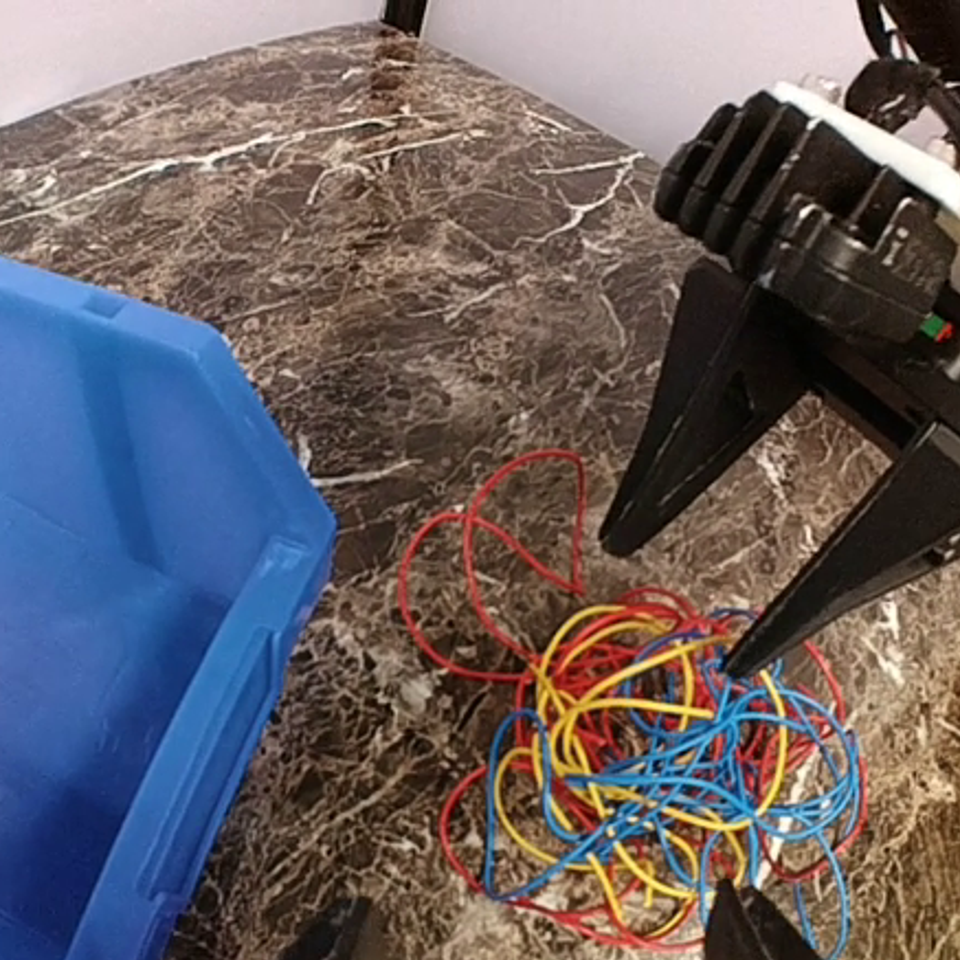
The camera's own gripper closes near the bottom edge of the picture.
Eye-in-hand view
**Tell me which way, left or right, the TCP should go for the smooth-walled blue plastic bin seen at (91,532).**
left

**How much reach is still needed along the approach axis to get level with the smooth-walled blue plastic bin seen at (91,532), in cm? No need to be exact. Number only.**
14

